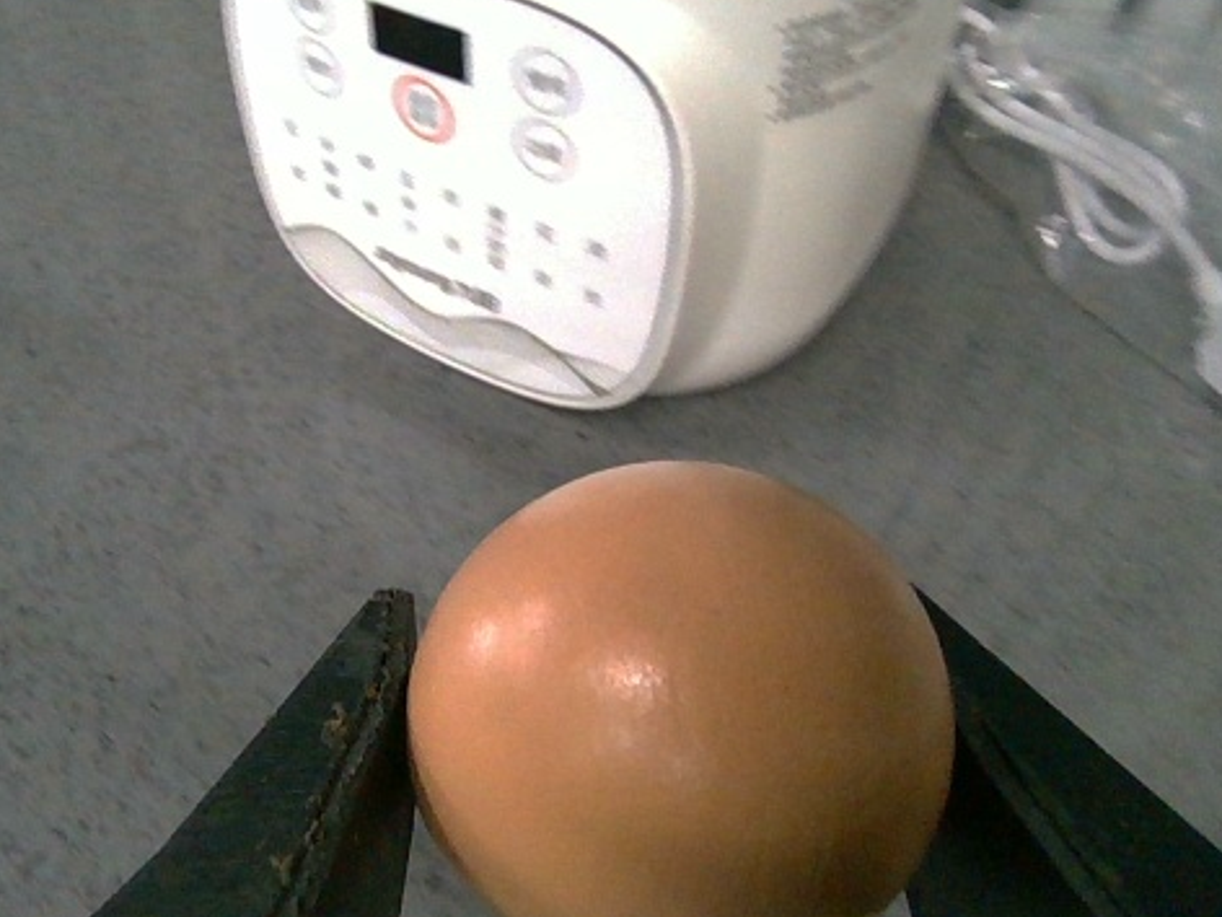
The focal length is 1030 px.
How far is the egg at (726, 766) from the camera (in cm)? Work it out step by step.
Real size ~ 3.9 cm
Endpoints: (492, 532), (875, 915)
Size in the image = sqrt((875 - 492)**2 + (915 - 532)**2) = 542 px
Depth = focal length * real size / size in the image = 1030 * 3.9 / 542 = 7.4 cm
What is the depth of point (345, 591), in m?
0.30
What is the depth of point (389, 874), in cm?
8.5
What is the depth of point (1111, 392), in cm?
35.5
